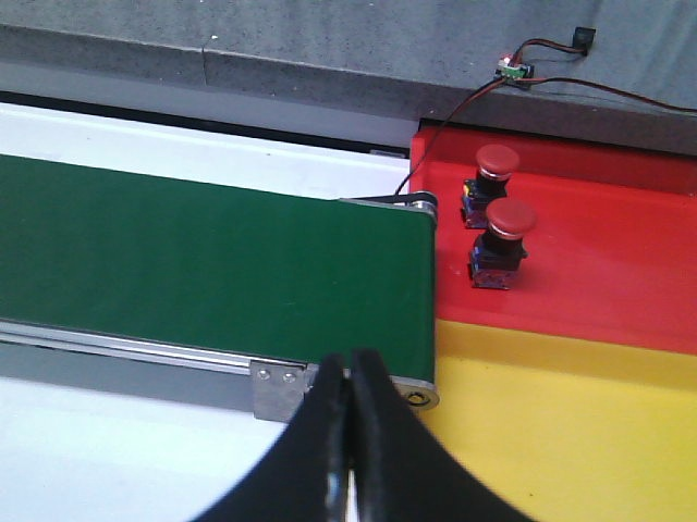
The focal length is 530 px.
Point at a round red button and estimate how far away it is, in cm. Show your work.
Location: (494, 158)
Endpoints: (476, 159), (518, 159)
Size in the image = 518 - 476 = 42 px
Real size ≈ 3.6 cm
Distance from the camera = focal length · real size / size in the image = 530 · 3.6 / 42 = 45.4 cm
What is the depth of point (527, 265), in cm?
48.4
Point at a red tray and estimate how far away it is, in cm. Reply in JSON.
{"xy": [608, 274], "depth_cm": 48.2}
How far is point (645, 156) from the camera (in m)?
0.548
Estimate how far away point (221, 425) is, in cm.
36.3
